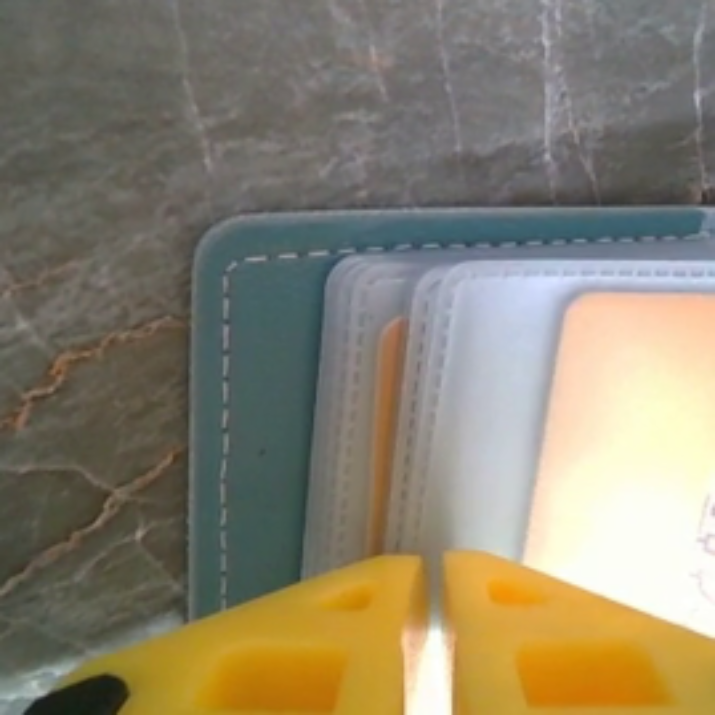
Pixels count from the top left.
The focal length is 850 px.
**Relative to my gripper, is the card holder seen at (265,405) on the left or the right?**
left

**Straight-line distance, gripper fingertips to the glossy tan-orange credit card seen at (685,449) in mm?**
~33 millimetres

